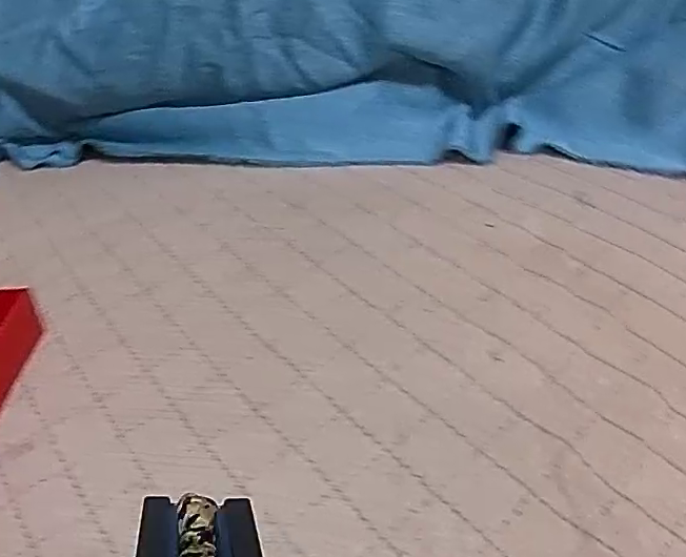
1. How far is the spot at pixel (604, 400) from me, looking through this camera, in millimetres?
Its depth is about 321 millimetres.
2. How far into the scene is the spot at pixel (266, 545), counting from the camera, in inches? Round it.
10 inches or so.
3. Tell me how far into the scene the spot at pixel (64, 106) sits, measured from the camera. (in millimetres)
Somewhere near 615 millimetres.
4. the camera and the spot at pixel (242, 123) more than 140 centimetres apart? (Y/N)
N
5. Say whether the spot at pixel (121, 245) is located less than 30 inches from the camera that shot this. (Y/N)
Y
